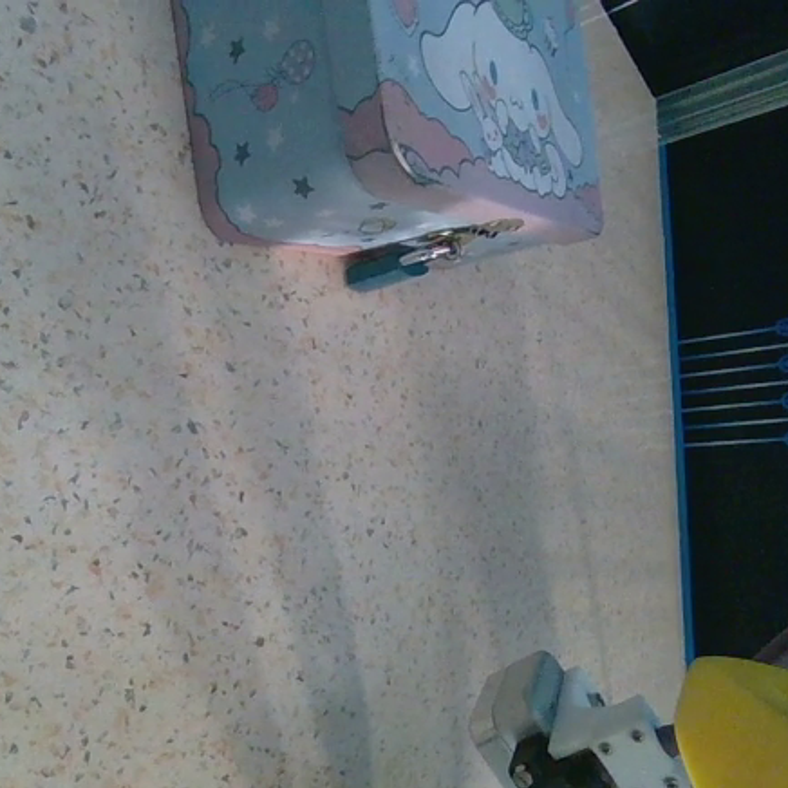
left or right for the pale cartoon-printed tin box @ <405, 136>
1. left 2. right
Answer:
2. right
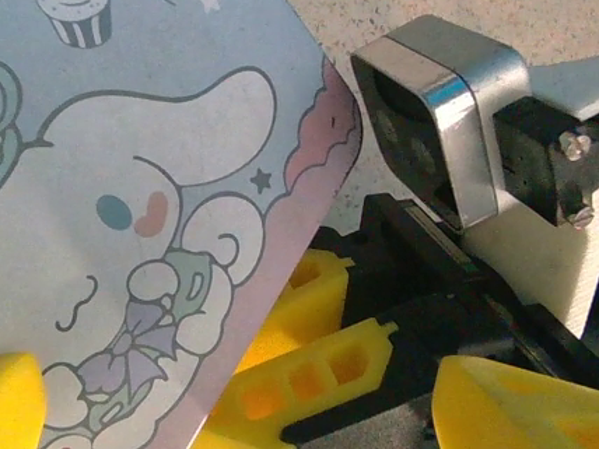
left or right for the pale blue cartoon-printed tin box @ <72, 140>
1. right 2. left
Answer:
2. left
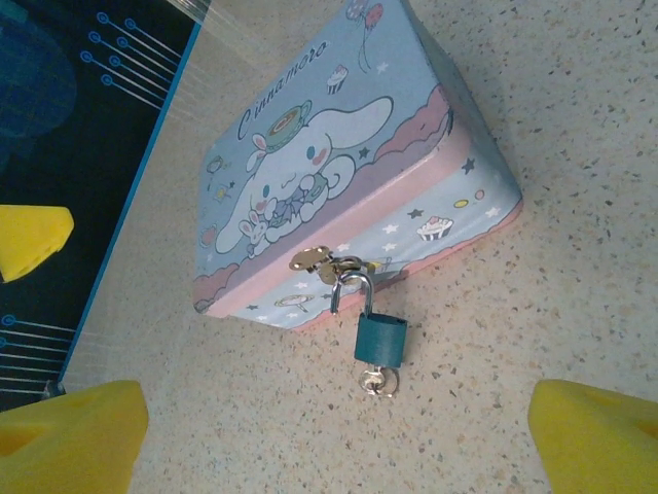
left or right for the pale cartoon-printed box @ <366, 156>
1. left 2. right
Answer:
2. right
